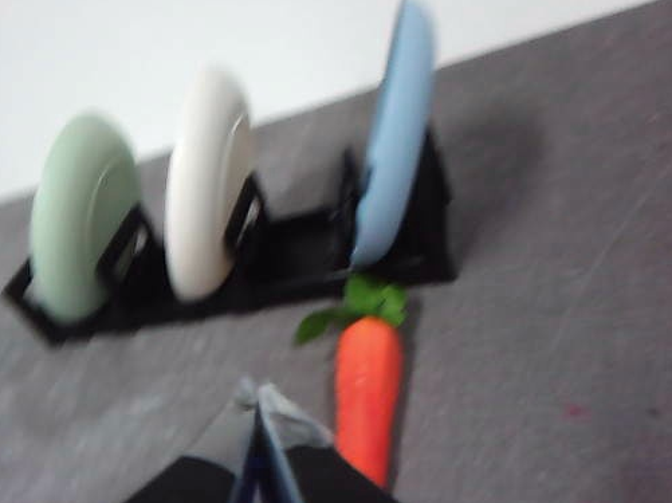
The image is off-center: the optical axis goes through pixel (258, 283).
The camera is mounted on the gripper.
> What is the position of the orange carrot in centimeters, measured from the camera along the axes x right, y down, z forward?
(6.7, 6.6, 36.4)
